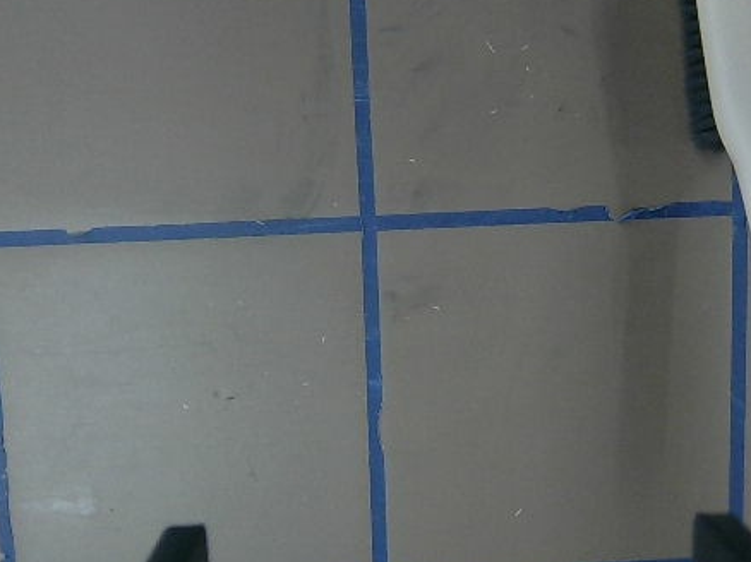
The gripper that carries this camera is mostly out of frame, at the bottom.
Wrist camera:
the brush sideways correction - 18.7 cm to the right.
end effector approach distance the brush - 30.3 cm.
